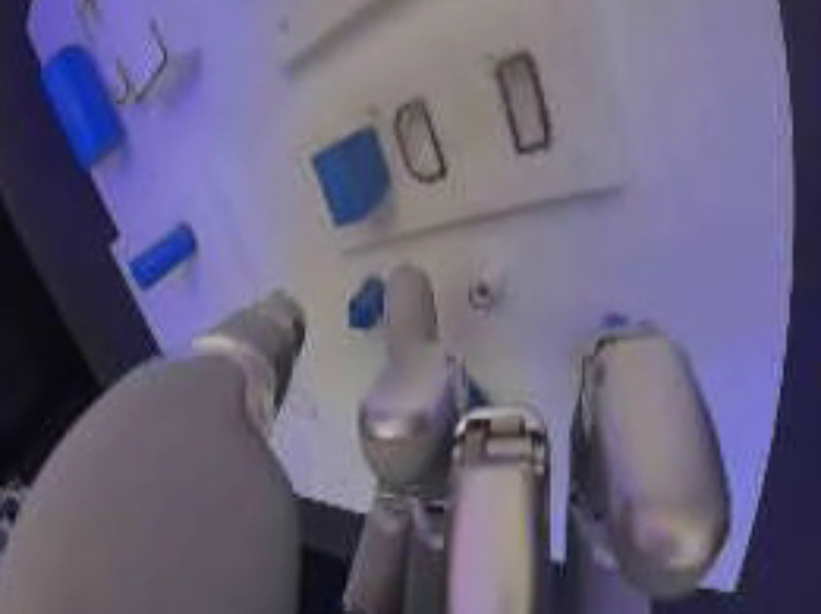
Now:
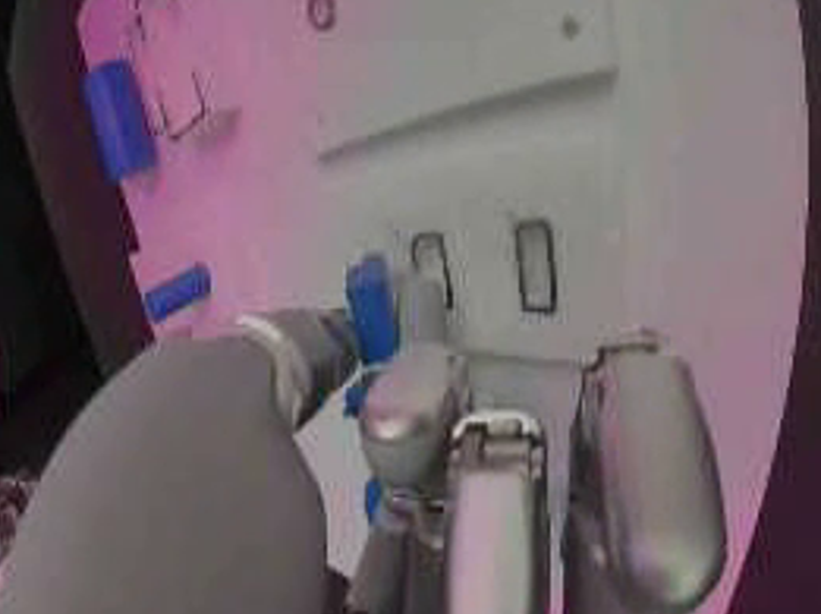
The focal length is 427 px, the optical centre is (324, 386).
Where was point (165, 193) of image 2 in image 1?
[136, 163]
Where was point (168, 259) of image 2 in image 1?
[149, 226]
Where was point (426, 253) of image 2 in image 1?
[411, 126]
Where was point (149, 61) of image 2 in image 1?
[104, 32]
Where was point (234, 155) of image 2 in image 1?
[201, 97]
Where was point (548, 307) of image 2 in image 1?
[543, 141]
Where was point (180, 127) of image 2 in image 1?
[144, 84]
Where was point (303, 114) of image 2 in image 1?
[266, 28]
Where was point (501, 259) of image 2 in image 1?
[488, 107]
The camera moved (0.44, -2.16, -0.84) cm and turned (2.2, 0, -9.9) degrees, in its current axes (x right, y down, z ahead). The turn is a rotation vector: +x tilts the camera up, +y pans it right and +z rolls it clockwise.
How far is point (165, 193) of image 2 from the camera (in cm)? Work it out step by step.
In image 1: (136, 163)
Lens distortion: too large to triangulate
Depth ~ 25.1 cm
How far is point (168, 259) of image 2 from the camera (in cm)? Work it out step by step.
In image 1: (149, 226)
Lens distortion: too large to triangulate
Depth ~ 27.8 cm
